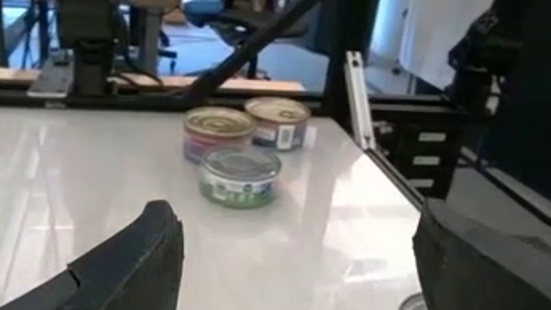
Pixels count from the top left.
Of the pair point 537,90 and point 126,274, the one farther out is point 537,90.
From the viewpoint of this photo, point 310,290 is 42.4 centimeters away.
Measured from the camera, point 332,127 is 76.9 centimeters away.
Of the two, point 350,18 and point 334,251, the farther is point 350,18.
